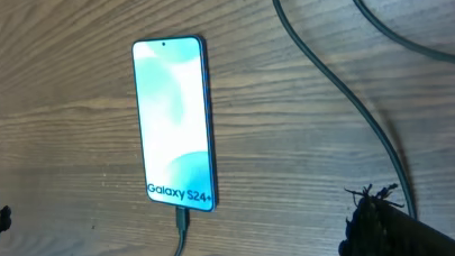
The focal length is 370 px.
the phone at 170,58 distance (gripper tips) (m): 0.237
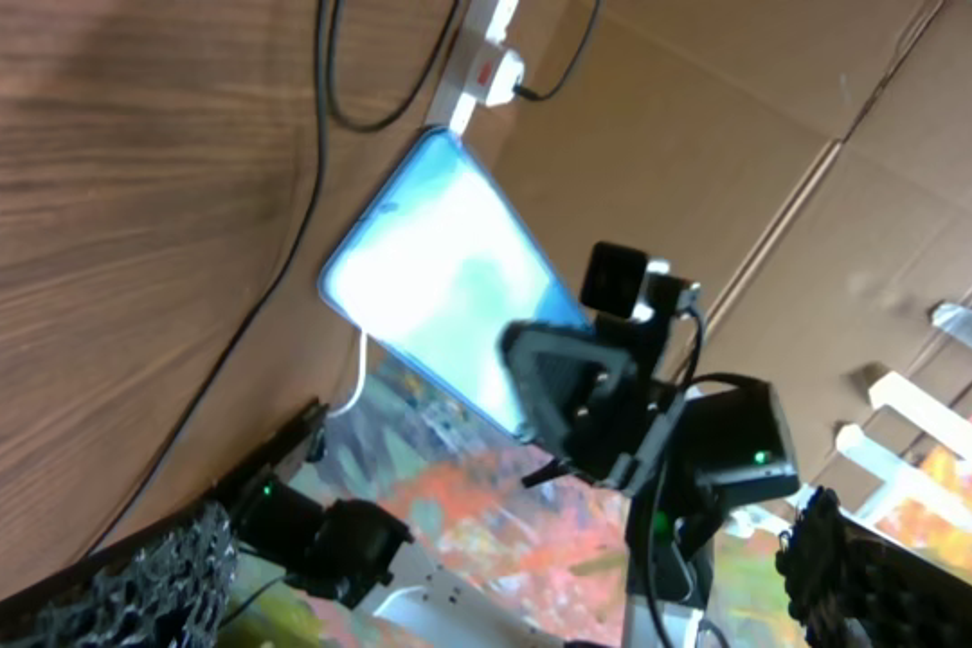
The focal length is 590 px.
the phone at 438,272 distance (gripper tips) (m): 0.142
